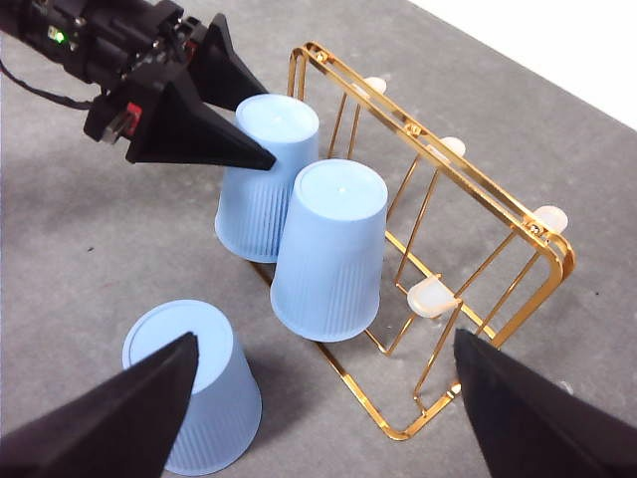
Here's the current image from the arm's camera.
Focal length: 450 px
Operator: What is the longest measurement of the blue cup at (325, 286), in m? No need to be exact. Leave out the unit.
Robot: 0.13
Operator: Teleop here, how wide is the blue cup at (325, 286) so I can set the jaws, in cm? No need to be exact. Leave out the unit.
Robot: 7
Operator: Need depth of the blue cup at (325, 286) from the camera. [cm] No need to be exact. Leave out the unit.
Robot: 28
